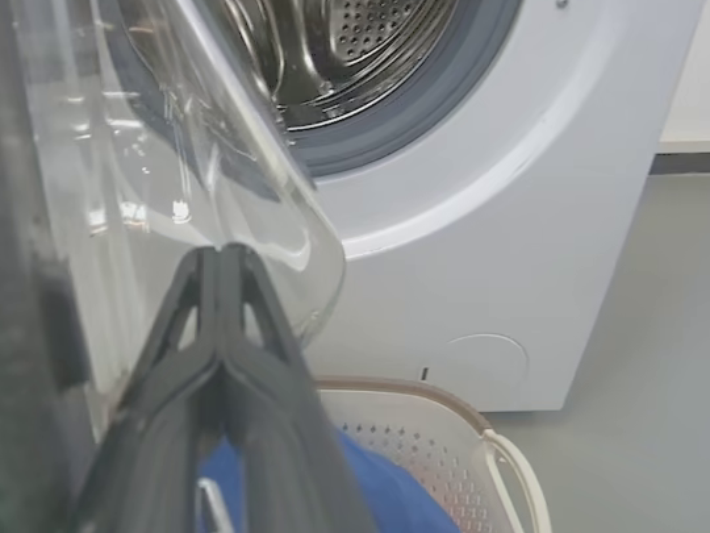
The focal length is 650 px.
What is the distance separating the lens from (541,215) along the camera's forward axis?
0.594 meters

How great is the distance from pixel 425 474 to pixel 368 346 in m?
0.126

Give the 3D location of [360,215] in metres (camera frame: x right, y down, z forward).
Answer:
(0.004, -0.045, 0.583)

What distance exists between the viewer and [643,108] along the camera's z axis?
549 mm

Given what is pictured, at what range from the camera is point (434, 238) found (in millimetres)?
591

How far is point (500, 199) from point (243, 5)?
429 millimetres

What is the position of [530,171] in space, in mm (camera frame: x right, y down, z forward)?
(143, -79, 566)

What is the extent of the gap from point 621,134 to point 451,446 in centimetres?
29.4

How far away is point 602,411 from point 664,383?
0.101 metres

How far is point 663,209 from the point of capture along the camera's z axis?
120.4 cm

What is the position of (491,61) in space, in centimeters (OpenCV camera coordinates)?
(10.6, -16.2, 52.8)

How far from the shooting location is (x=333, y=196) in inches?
22.49

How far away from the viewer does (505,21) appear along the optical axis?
0.508m

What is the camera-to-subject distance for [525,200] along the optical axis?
58.3cm

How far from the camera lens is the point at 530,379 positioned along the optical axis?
2.365ft

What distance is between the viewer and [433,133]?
1.821 ft

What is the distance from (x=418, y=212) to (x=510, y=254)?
0.094m
